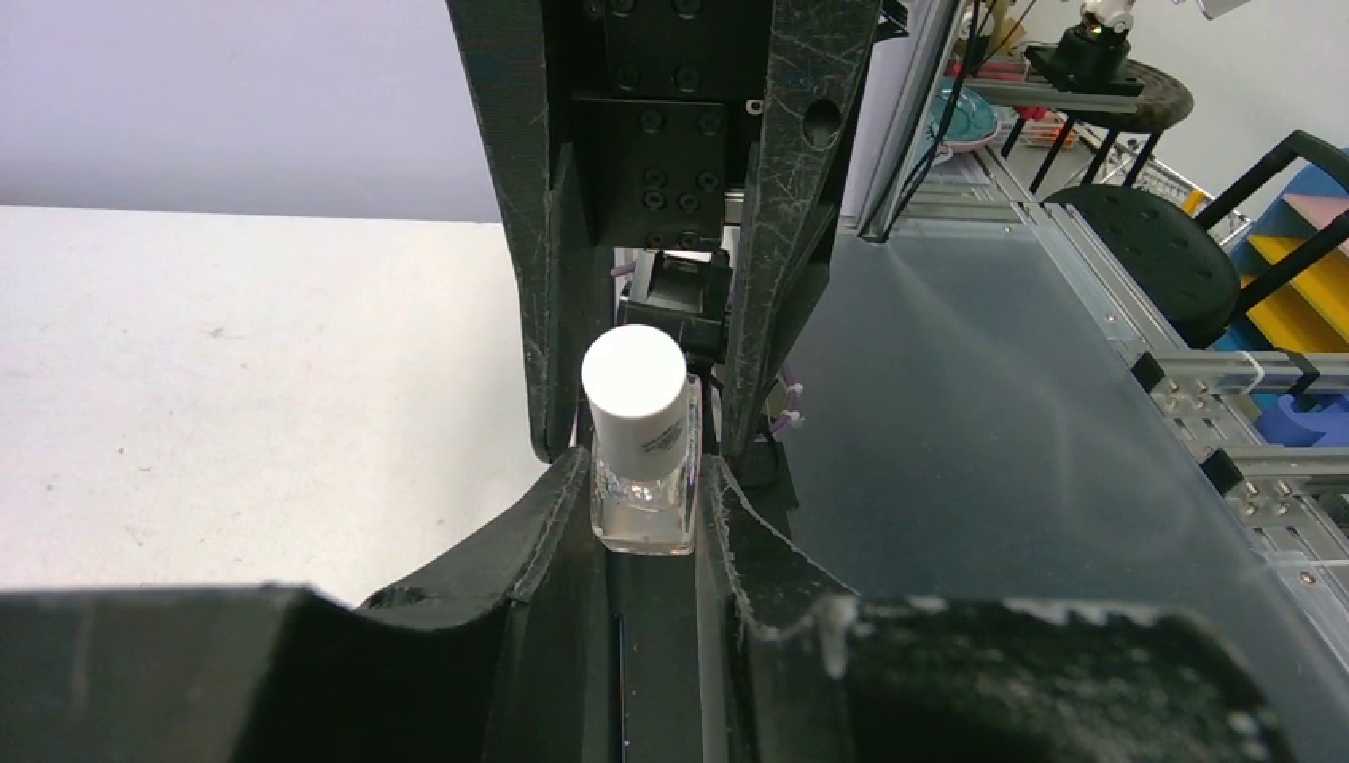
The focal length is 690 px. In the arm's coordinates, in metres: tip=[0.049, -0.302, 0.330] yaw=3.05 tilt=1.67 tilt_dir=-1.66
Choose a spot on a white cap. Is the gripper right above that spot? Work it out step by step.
White cap: at (633, 390)
Going straight down, the gripper lands: below the picture
Gap right in the picture ≈ -0.004 m
Gap up in the picture ≈ -0.023 m (measured parallel to the ground, though from here the point appears above the landing spot)
Picture right, in the arm's axes = (cos(yaw), sin(yaw)) = (cos(3.05), sin(3.05)) = (-0.996, 0.091)
Picture up, in the arm's axes = (-sin(yaw), cos(yaw)) = (-0.091, -0.996)
Move = gap right * picture right + gap up * picture up = -0.004 * (-0.996, 0.091) + (-0.023) * (-0.091, -0.996) = (0.006, 0.023) m
Target = tip + move = (0.049, -0.302) + (0.006, 0.023) = (0.055, -0.279) m
Length of the move = sqrt(0.006^2 + 0.023^2) = 0.024 m
Lined up (within 0.02 m)? 0.024 >= 0.02, so no
